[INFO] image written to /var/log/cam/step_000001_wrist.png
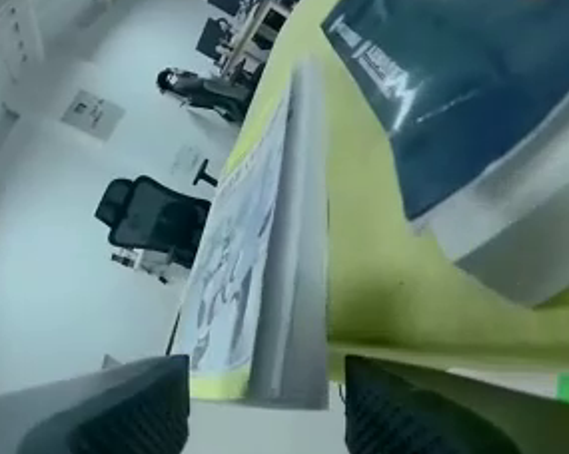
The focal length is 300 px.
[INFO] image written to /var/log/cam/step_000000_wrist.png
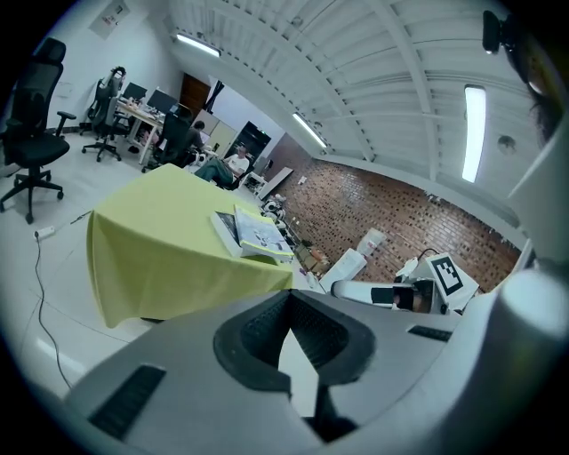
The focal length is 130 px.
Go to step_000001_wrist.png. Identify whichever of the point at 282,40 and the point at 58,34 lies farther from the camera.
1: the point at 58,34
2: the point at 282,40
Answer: 1
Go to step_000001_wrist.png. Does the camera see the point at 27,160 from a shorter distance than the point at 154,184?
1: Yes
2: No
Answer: 2
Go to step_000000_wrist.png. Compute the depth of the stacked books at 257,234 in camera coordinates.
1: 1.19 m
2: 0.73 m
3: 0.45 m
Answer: 3
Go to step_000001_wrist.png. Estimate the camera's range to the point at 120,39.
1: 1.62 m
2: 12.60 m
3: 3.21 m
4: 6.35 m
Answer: 3
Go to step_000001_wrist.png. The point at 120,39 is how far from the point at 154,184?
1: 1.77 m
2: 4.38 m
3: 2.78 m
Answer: 3
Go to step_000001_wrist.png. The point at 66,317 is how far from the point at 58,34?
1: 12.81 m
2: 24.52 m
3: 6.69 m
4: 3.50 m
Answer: 4
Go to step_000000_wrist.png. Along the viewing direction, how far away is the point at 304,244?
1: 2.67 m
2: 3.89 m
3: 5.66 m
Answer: 1
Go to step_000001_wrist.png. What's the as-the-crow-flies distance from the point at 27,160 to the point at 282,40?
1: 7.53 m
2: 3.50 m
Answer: 2
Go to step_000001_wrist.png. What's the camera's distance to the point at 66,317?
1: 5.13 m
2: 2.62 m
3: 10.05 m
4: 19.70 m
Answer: 2
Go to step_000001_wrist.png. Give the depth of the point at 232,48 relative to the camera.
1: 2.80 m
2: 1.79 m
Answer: 1
